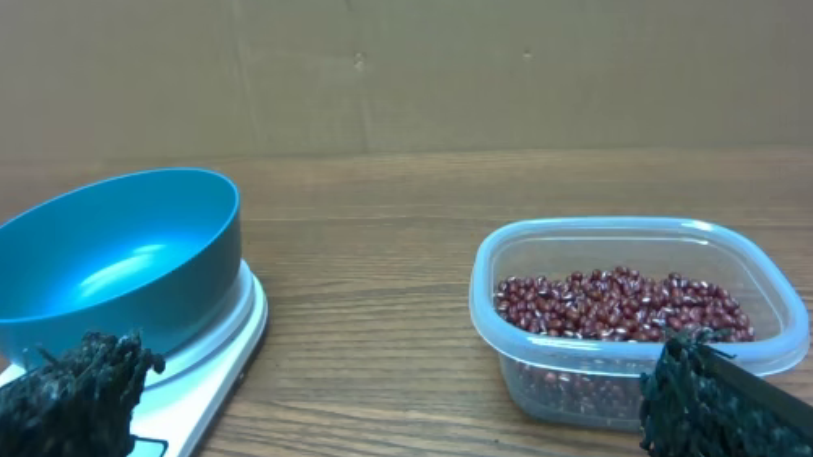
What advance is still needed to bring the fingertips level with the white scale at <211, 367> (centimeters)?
The white scale at <211, 367> lies ahead of the gripper tips, along the gripper axis, by 17.0 cm.
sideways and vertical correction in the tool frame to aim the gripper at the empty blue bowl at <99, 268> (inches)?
Aligning the claw with the empty blue bowl at <99, 268> in the tool frame takes 8.9 in to the left and 6.2 in down.
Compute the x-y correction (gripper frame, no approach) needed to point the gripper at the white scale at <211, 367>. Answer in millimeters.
To center the white scale at <211, 367> on the tool axis, the gripper moves 118 mm to the left and 173 mm down.
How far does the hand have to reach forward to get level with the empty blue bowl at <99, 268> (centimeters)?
Along the gripper's pointing direction, the empty blue bowl at <99, 268> lies ahead of the fingertips by 25.1 cm.
